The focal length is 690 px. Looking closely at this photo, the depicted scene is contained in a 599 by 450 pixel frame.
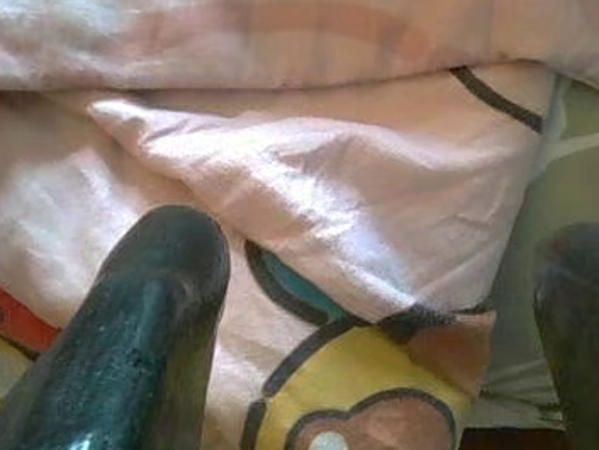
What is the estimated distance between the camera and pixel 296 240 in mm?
174

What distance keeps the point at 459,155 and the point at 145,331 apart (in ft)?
0.422

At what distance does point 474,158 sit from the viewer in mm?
179

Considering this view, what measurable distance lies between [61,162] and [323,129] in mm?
71

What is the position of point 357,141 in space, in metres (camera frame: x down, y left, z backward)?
(-0.022, -0.015, -0.177)

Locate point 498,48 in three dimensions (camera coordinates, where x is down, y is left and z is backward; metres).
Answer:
(-0.047, -0.053, -0.179)

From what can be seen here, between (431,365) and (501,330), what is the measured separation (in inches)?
1.96

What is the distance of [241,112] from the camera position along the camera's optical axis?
18.5cm

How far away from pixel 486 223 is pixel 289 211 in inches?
2.10

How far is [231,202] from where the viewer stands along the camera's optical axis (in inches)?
6.96

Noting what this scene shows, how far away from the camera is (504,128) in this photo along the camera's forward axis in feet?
0.593

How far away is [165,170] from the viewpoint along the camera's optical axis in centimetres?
17.9

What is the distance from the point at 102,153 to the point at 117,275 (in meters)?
0.113

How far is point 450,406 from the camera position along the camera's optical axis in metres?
0.183

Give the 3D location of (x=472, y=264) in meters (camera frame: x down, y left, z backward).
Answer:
(0.010, -0.046, -0.181)

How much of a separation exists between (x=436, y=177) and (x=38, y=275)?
0.362 feet

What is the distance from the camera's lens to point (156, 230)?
0.312ft

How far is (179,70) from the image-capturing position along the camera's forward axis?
18.3 cm
